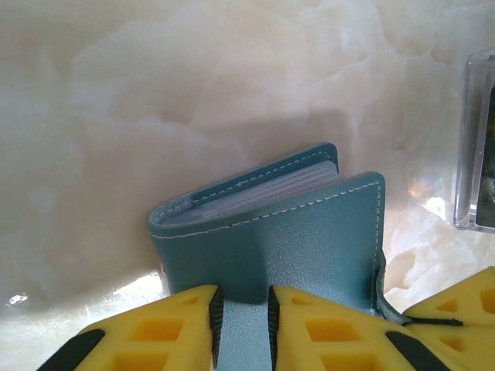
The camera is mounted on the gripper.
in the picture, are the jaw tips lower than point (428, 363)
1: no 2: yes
1
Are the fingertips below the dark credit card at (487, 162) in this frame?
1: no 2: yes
2
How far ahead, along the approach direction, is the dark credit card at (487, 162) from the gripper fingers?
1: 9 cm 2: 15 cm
1
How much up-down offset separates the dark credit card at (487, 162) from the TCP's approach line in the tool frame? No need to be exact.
1 cm up
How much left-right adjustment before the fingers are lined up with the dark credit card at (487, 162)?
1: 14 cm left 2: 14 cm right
2
